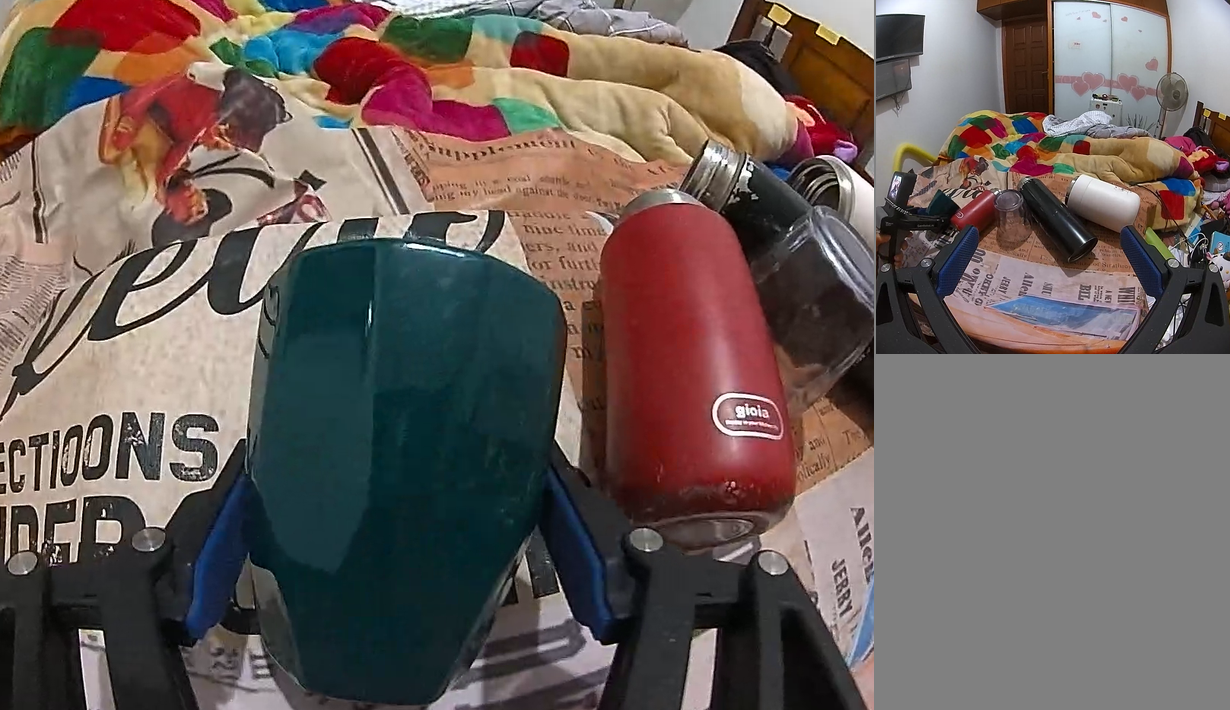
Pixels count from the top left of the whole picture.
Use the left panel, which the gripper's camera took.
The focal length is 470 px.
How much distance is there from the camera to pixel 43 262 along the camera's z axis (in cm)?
26.3

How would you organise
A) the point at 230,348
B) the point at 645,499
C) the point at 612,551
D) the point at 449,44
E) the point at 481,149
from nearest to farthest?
1. the point at 612,551
2. the point at 645,499
3. the point at 230,348
4. the point at 481,149
5. the point at 449,44

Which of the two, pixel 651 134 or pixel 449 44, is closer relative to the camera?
pixel 651 134

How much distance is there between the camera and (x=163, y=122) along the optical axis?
26.7cm

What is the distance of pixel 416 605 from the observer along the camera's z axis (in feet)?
0.270

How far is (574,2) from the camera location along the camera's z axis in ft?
1.851

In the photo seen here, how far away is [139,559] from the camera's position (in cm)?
6.5

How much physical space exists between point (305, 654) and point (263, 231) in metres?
0.158

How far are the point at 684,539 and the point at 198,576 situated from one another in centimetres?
12.1

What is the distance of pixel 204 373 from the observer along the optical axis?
14.2 centimetres

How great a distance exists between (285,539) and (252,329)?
0.303ft

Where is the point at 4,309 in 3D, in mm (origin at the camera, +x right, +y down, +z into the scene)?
(-306, -28, 225)

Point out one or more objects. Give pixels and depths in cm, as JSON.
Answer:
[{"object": "red bottle", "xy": [693, 371], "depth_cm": 10.9}, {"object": "newsprint-patterned table", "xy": [76, 387], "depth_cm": 13.2}, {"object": "dark green cup", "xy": [396, 461], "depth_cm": 8.0}]

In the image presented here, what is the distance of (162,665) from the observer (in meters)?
0.046

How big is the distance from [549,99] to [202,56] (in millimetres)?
395

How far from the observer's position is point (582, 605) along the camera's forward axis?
0.244ft

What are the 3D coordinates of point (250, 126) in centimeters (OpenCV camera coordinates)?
(-12.6, -15.6, 27.4)

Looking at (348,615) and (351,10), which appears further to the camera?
(351,10)
